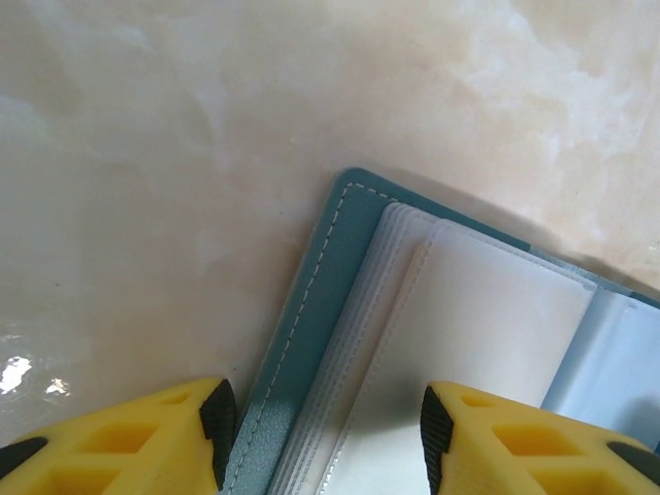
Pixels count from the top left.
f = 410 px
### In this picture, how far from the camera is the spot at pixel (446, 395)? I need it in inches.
3.2 inches or so.

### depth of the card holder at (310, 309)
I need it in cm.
9.2 centimetres.

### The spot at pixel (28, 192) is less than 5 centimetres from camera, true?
nope

